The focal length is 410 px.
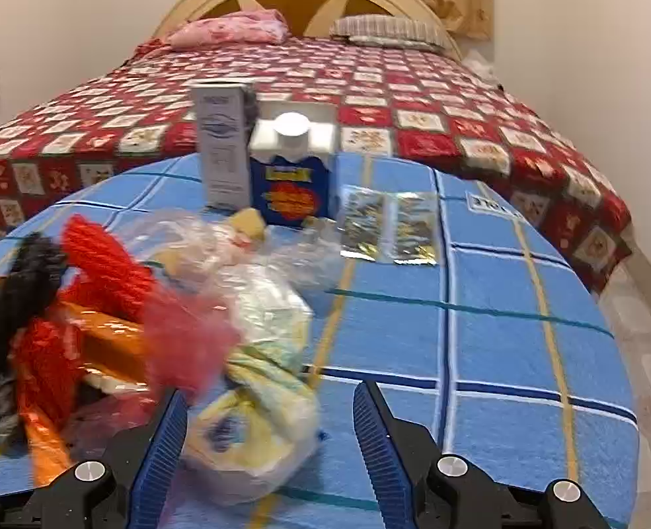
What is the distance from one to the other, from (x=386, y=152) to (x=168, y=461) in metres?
0.57

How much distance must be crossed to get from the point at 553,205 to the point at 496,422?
0.53 metres

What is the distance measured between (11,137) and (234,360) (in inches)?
39.21

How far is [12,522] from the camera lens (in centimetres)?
5.0

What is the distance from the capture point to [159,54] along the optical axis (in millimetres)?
1863

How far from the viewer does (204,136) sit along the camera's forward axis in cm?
37.0

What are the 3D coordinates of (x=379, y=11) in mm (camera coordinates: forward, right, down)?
(2104, 371, -1510)

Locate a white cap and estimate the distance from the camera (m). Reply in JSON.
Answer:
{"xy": [292, 127], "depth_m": 0.339}

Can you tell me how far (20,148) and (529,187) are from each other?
3.265 feet

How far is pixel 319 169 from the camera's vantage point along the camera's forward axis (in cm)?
35.5

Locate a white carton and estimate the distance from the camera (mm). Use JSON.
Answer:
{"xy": [223, 147], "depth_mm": 372}

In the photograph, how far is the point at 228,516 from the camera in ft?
0.53

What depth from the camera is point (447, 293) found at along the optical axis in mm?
304

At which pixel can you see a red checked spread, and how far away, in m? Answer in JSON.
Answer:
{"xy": [404, 108], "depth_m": 0.745}

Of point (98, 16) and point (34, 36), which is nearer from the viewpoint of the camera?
point (34, 36)

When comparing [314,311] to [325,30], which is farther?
[325,30]

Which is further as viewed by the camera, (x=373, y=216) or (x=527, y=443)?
(x=373, y=216)

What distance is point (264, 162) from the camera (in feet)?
1.17

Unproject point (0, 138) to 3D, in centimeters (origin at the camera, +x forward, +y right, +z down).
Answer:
(77.2, -82.0, -34.9)

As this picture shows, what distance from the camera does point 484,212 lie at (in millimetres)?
397
